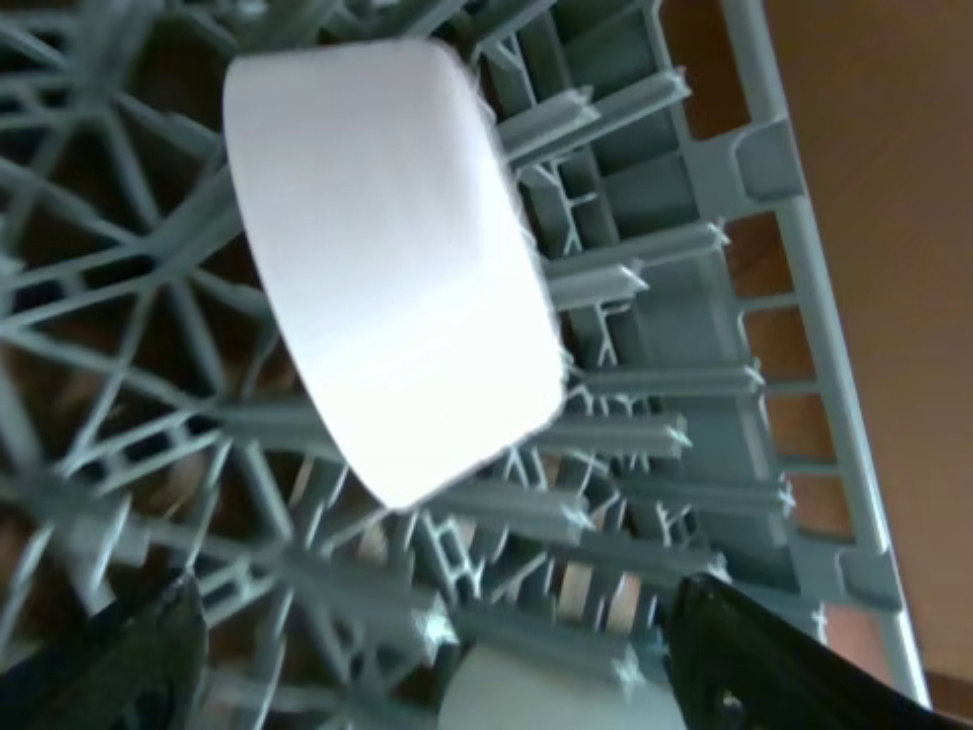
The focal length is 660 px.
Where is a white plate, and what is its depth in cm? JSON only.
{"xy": [396, 264], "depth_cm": 12.5}
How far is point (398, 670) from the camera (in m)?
0.233
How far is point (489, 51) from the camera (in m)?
0.284
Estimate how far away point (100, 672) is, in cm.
6.7
